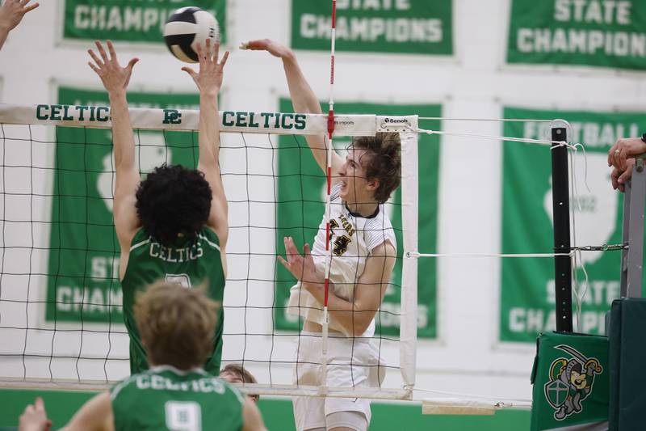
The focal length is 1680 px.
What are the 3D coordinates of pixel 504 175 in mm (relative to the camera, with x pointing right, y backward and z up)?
(1706, -15805, 380)

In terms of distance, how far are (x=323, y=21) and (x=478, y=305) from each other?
3040mm

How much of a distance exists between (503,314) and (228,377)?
6.85m

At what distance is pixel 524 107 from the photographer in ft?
52.4

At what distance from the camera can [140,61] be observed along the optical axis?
52.7ft

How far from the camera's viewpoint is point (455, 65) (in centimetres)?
1609

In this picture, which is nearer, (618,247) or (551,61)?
(618,247)

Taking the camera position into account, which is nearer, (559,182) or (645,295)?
(559,182)

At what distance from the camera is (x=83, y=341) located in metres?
15.6

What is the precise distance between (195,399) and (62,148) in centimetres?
1095

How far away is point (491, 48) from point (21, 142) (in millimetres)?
4607

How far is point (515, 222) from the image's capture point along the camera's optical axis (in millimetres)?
15680

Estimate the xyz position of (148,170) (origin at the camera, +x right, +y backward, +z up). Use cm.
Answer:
(-160, -1533, 41)

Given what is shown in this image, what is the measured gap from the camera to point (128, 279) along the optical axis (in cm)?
659

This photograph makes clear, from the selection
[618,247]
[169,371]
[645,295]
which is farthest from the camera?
[645,295]

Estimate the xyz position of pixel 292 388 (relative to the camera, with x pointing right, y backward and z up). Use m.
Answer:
(-0.15, -8.27, -0.85)

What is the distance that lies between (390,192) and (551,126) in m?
0.98

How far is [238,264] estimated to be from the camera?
1566 centimetres

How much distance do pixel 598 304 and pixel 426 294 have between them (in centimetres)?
160

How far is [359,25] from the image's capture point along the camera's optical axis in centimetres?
1591

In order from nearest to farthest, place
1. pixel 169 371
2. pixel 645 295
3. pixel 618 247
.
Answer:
pixel 169 371
pixel 618 247
pixel 645 295

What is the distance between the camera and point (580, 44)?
16.1 m

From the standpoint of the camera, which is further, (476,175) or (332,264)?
(476,175)
